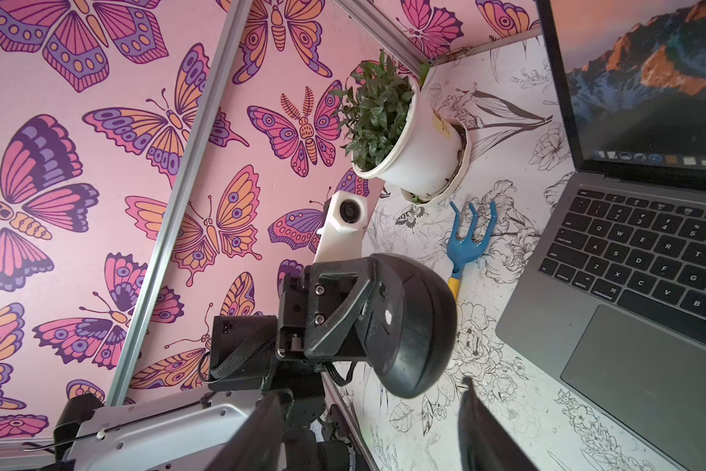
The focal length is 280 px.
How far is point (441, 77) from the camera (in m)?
0.61
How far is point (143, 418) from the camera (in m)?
0.28
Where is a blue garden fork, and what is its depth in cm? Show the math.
Location: (465, 251)
Endpoints: (447, 247), (485, 250)
Size in the image = √((485 − 447)² + (250 − 247)²) = 38 px
Physical size ≈ 6.1 cm
Depth = focal length × physical size ÷ size in the image = 280 × 6.1 ÷ 38 = 44.9 cm
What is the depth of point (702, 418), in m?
0.22
